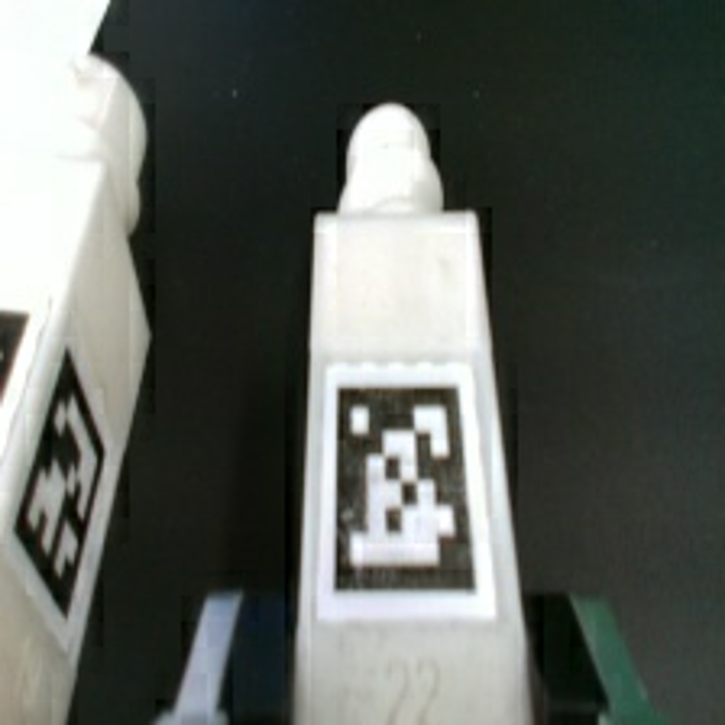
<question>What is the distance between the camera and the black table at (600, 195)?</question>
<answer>I'd say 14.9 cm.</answer>
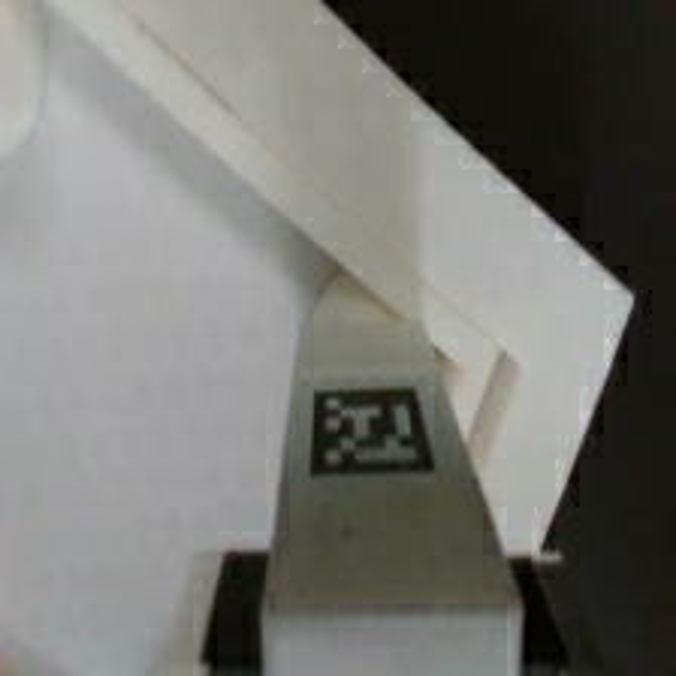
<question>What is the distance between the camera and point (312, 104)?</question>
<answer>I'd say 10.7 cm.</answer>
